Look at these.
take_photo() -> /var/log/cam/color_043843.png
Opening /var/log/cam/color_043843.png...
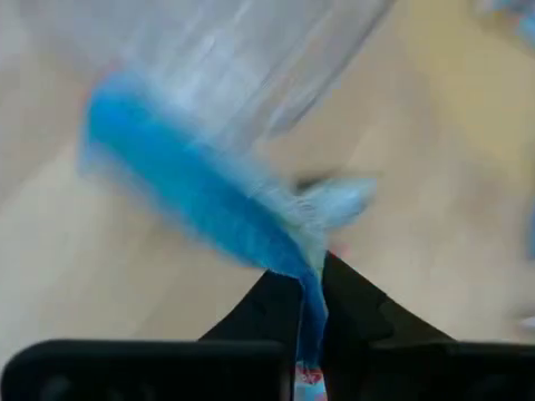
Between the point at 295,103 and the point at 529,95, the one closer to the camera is the point at 295,103.
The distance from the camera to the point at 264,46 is 27.1cm.
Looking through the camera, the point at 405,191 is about 29.2cm away.
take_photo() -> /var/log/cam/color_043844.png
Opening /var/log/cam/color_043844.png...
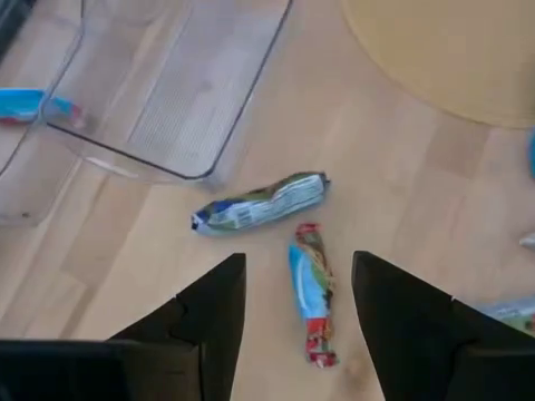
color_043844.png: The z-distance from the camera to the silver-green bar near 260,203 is 30.4cm.
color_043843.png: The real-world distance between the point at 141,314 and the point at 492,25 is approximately 45.3cm.
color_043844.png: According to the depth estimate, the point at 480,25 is 37.9cm from the camera.
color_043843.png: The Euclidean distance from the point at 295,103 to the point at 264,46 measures 4.9cm.
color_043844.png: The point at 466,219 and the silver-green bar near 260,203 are 18.6cm apart.
